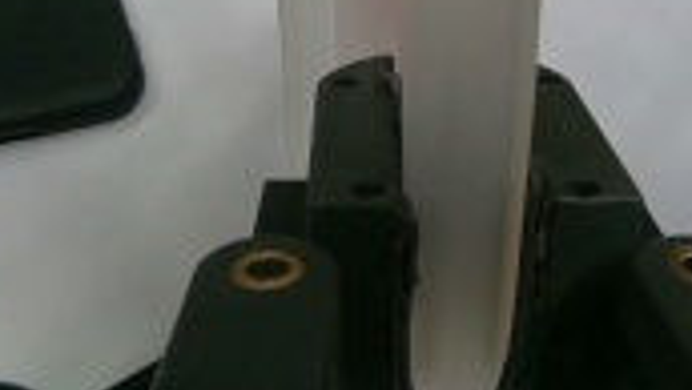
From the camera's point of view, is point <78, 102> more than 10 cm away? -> yes
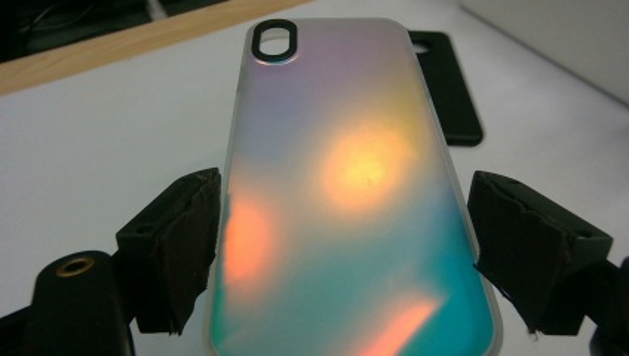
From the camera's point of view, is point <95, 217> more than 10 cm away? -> yes
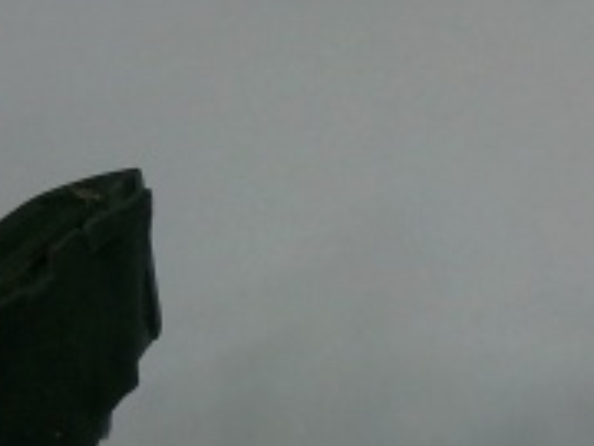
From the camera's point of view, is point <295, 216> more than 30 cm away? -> no
